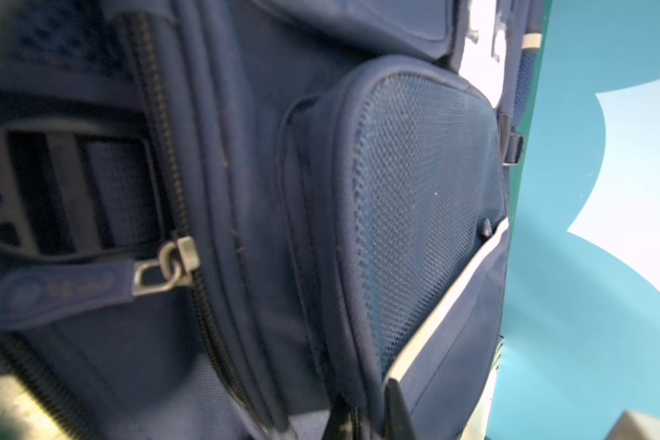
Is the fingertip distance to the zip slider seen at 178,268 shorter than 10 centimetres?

yes

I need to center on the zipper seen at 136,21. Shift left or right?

left

